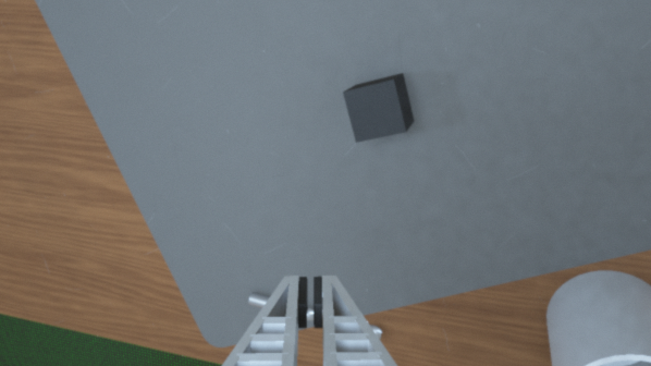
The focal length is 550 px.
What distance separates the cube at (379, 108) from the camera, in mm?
319 mm
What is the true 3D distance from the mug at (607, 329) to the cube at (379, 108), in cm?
16.8 cm
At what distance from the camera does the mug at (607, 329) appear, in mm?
283 mm
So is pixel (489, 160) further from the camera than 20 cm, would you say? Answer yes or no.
yes
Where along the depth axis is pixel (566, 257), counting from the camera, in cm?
34.4 cm
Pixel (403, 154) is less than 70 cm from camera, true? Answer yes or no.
yes
